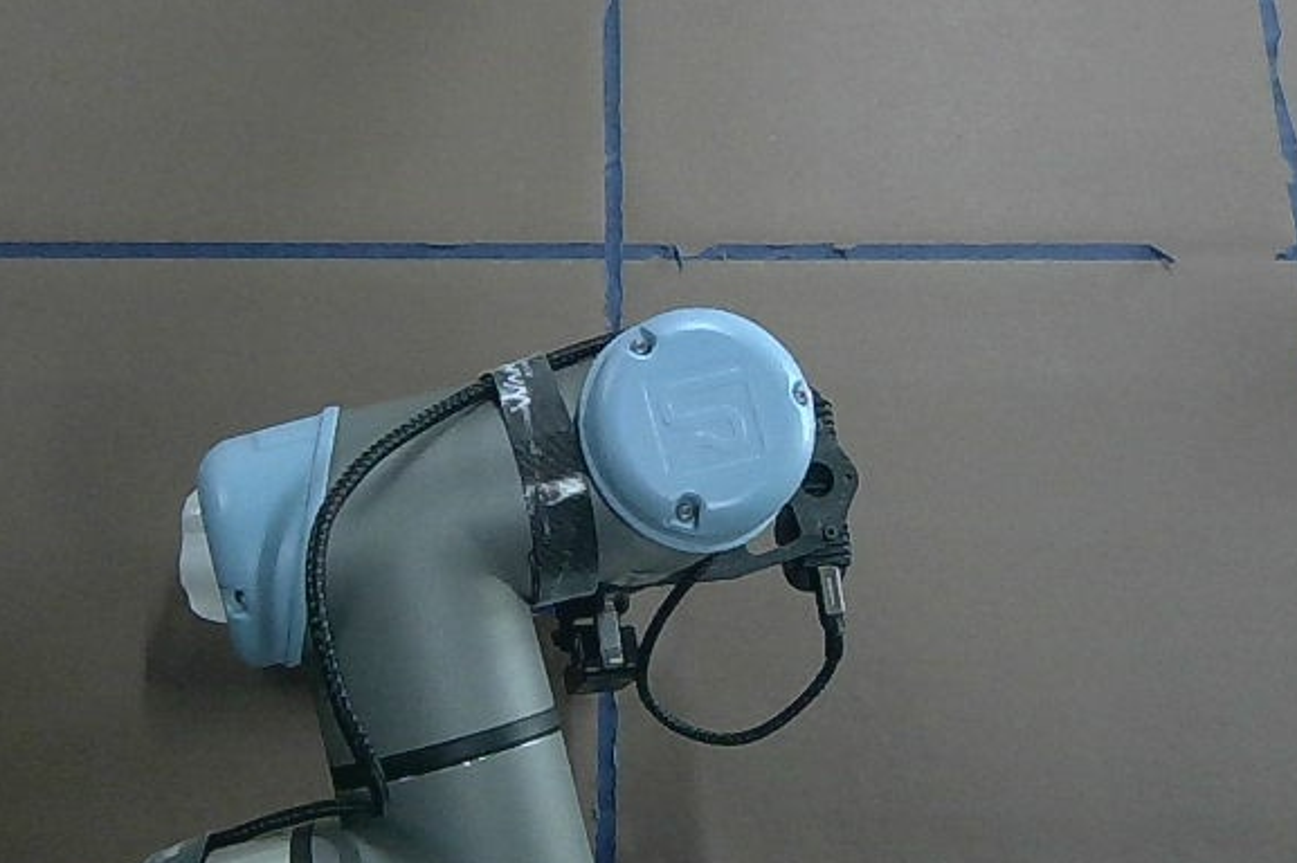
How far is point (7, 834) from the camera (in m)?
0.784
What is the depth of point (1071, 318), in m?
0.889
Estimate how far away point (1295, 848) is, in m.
0.784
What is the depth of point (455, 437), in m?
0.493
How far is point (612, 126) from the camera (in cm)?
93.0
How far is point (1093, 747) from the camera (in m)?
0.798
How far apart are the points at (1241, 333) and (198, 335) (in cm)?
58.7
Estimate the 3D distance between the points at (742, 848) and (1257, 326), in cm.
41.2
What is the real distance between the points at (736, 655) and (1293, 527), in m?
0.309
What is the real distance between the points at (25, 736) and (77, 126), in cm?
35.9
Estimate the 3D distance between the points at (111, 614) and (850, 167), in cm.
48.1
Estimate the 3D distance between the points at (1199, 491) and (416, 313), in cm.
44.1
